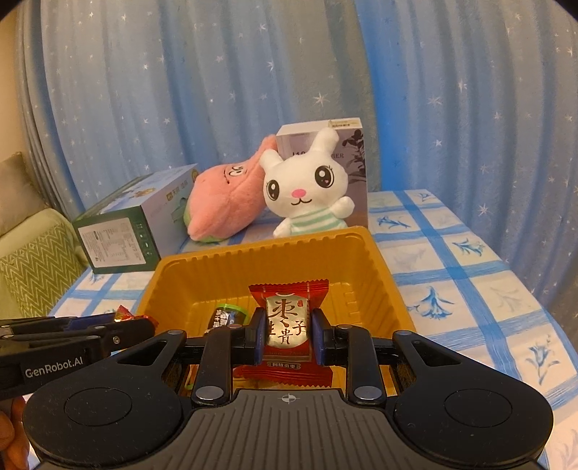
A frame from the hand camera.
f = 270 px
Input: Estimate how far from the lens the small green-edged snack near <225, 315> is. Answer in mm. No need to be exact.
Output: 300mm
Input: Estimate how far from the lens the flat red packet near <287, 325> is. Answer in mm. No need to be exact.
Output: 130mm
Input: Distance to pixel <372, 132> exceeds distance to pixel <304, 48> by how much? Answer in mm. No need to be exact.
Output: 104mm
Input: How far from the camera would you say pixel <341, 185> is? Answer in mm. No need to be exact.
Output: 352mm
Input: Is the distance from the camera to pixel <391, 260> smaller than the distance from the camera to pixel <392, 452>?
Output: Nope
Input: which one closer to camera, pixel <223, 113> or the grey box near <352, 159>?
Output: The grey box near <352, 159>
